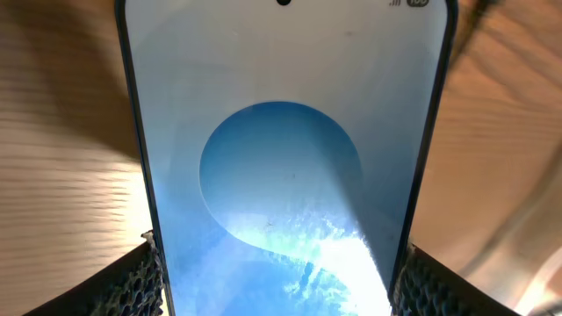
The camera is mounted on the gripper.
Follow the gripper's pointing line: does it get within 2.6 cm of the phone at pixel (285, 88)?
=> no
